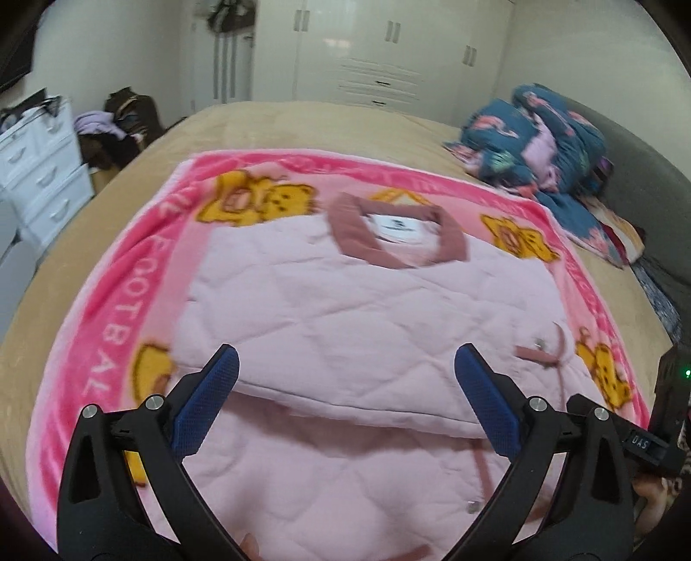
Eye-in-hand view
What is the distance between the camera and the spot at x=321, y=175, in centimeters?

56.2

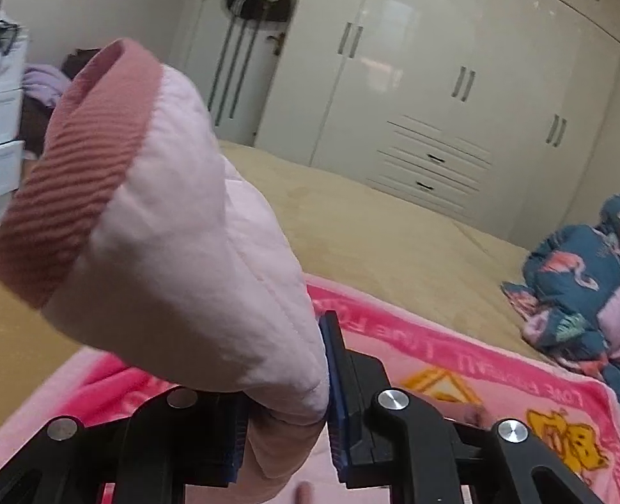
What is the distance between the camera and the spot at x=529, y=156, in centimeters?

248.8

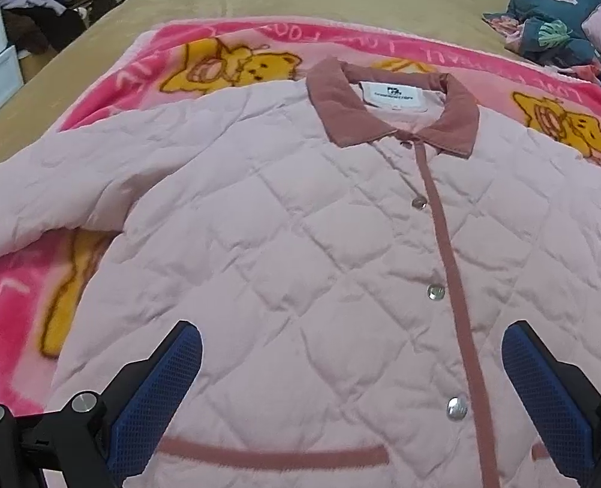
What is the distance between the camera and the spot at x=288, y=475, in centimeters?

18.8

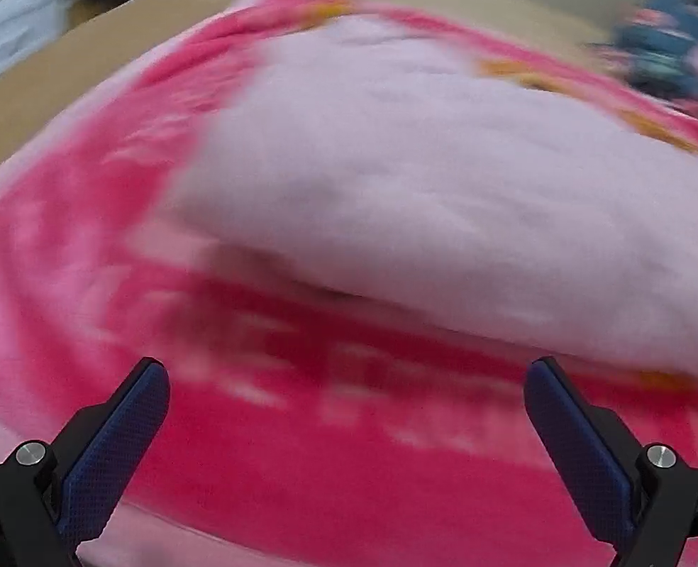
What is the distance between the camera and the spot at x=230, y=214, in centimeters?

18.9

